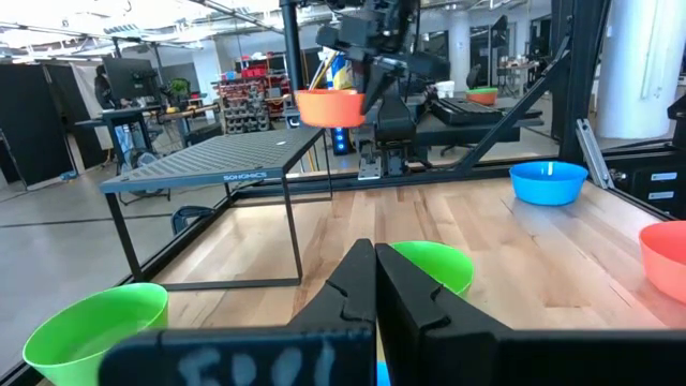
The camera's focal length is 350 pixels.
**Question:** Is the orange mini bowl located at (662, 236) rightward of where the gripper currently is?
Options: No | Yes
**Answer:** Yes

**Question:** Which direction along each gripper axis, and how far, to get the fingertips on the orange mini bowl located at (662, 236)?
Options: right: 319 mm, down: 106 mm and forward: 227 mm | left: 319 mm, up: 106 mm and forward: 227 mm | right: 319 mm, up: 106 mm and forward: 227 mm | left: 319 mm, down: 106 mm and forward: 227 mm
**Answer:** right: 319 mm, down: 106 mm and forward: 227 mm

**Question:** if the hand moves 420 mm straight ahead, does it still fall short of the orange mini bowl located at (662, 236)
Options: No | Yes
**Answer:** No

